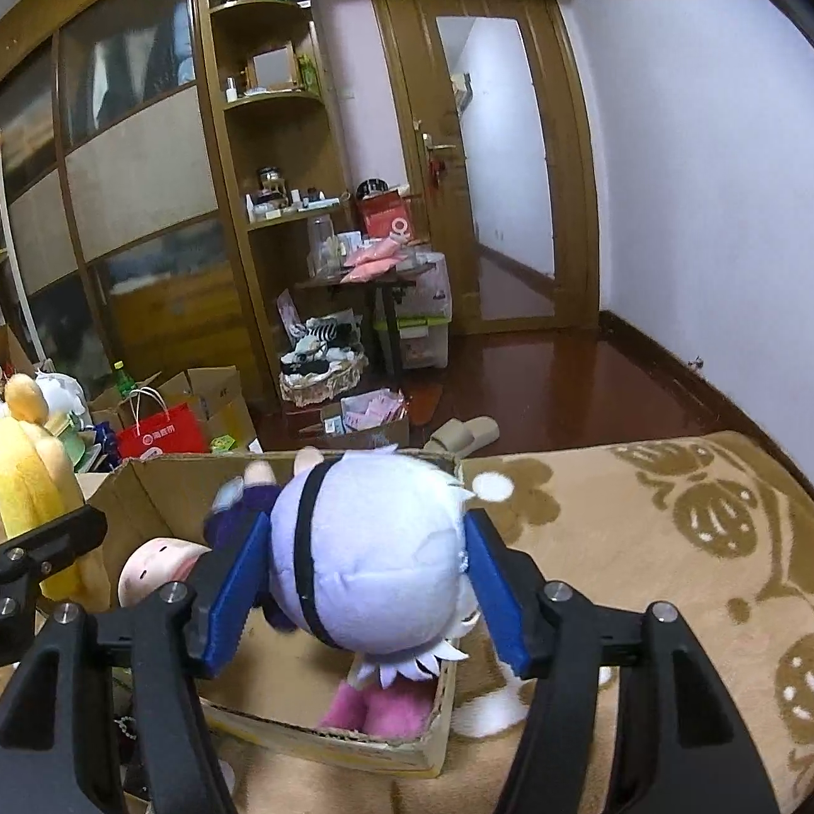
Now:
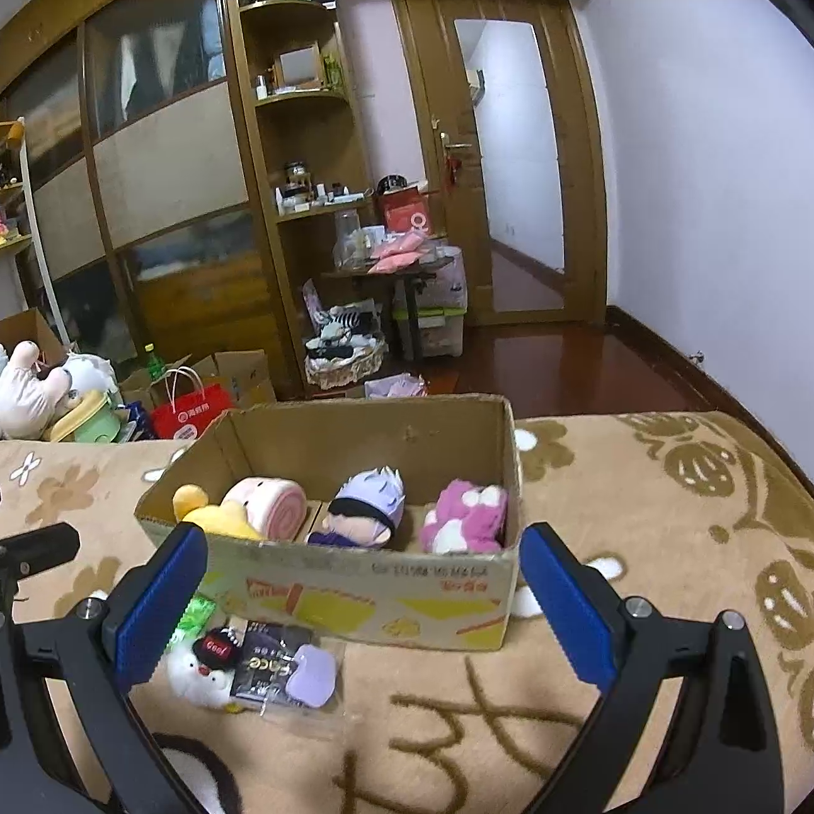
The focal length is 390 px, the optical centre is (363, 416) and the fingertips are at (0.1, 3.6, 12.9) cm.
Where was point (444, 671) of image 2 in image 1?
[366, 797]
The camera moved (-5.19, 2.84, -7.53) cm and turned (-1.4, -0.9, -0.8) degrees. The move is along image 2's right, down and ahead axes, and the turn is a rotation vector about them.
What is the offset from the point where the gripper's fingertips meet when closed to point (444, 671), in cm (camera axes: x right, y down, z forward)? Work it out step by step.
In image 1: (366, 797)
Lens distortion: too large to triangulate
Depth ≈ 20.7 cm
Right of the camera ≈ 5.2 cm
Down from the camera ≈ 16.4 cm
From the fingertips = (right, down, depth) − fingertips = (5.2, 16.4, 20.7) − (0.1, 3.6, 12.9) = (5.1, 12.8, 7.8) cm
Would the fingertips close on that exact spot? no
